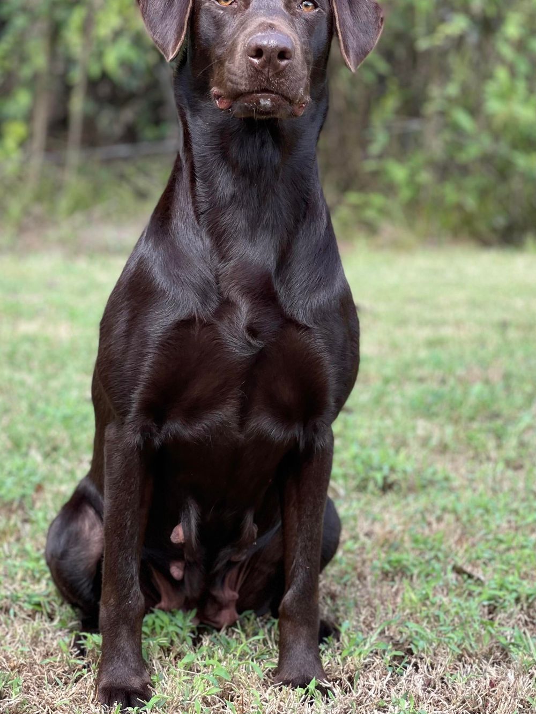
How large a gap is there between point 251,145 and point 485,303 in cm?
397

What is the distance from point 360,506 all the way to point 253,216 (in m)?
1.38

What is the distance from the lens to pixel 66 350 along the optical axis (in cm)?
495

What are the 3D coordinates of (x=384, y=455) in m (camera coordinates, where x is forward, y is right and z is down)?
(3.73, 0.39, 0.33)

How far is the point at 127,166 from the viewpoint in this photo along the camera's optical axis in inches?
376

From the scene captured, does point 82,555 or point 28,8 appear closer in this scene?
point 82,555

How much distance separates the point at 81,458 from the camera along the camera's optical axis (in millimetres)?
3708

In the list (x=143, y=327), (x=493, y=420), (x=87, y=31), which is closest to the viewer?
(x=143, y=327)

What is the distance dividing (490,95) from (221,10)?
18.8 feet

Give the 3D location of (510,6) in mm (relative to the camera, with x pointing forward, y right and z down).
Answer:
(8264, 1850, -2677)

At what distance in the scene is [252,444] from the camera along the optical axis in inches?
91.1

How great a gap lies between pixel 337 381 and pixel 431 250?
5.93 metres

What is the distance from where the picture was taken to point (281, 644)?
2417 millimetres

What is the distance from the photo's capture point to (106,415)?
2.41m

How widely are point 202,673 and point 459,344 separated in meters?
3.13

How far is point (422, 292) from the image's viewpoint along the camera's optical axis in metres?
6.32

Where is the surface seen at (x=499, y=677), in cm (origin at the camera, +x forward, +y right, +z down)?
(238, 49, 68)

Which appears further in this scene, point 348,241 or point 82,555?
point 348,241

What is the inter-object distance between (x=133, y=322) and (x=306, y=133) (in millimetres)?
567

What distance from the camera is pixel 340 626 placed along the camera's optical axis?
264 cm

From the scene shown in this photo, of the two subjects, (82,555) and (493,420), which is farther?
(493,420)

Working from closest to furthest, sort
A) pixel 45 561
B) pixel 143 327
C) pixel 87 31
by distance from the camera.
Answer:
pixel 143 327
pixel 45 561
pixel 87 31

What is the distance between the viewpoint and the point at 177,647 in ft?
8.27
